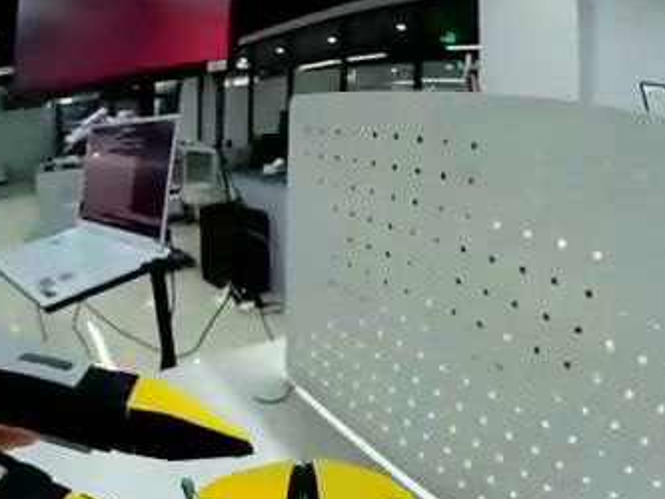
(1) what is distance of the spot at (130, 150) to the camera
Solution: roughly 74.0 cm
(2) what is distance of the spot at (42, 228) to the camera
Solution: roughly 340.0 cm
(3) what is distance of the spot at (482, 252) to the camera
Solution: roughly 29.4 cm
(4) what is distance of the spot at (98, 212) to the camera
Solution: roughly 80.1 cm
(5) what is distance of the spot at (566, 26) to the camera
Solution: roughly 195.3 cm
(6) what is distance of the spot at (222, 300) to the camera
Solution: roughly 267.3 cm
